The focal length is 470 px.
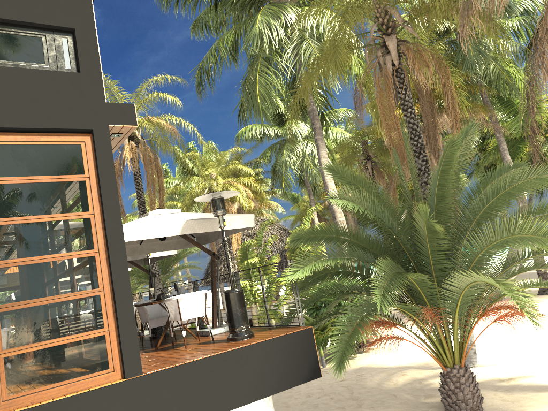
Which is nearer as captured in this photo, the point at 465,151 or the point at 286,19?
the point at 465,151

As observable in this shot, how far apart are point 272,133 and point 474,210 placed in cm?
2565

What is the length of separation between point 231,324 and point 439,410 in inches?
149

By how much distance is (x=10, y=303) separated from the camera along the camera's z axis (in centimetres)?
491

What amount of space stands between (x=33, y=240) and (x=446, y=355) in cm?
626

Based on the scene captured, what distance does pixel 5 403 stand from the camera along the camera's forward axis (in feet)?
15.3

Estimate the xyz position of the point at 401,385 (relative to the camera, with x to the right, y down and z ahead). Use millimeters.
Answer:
(2552, 3771, 9487)

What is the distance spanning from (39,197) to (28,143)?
2.10ft

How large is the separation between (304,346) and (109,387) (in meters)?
2.69

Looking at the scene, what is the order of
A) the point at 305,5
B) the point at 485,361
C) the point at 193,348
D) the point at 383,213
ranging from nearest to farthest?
the point at 193,348
the point at 383,213
the point at 485,361
the point at 305,5

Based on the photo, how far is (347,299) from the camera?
14101 mm

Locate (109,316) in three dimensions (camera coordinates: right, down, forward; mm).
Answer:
(-1874, 1367, 5402)

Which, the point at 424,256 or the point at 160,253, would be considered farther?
the point at 160,253

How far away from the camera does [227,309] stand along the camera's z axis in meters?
6.84

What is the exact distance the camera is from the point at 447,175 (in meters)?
7.02

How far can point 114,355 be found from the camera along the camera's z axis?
17.5 feet

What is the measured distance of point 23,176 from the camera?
5.26m

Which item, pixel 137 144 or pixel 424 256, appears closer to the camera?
pixel 424 256

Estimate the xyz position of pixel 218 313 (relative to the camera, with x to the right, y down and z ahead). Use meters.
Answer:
(-1.00, 2.10, 8.54)

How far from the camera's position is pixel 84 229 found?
5.49 meters

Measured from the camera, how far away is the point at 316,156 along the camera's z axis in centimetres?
3103

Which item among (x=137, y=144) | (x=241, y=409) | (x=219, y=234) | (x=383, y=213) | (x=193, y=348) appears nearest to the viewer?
(x=241, y=409)

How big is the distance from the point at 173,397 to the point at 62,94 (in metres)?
3.79
